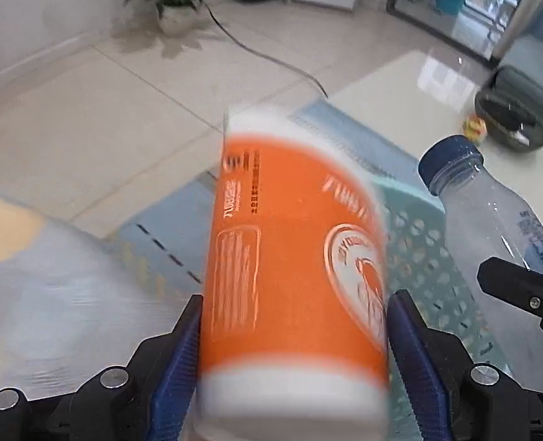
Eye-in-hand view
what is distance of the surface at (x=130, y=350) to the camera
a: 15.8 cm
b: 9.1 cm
a
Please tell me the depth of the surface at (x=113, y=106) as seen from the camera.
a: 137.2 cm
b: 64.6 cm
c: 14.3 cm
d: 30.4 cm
a
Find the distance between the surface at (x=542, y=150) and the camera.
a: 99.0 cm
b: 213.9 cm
a
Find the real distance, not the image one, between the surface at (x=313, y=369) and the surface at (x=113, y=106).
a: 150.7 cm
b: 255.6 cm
a
